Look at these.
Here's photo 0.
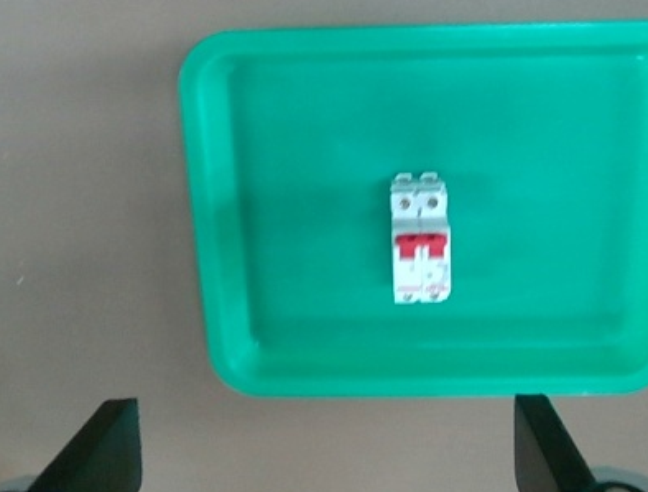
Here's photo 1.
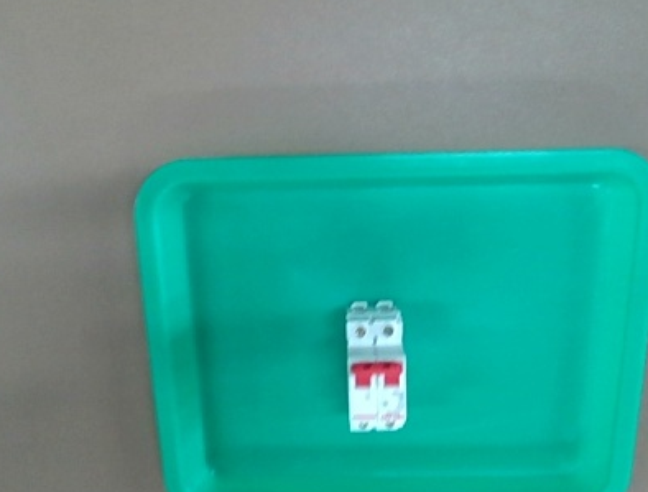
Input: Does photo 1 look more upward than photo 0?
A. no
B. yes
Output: B. yes
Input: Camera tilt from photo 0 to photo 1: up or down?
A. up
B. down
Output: A. up
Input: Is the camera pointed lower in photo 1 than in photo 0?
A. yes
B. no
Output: B. no
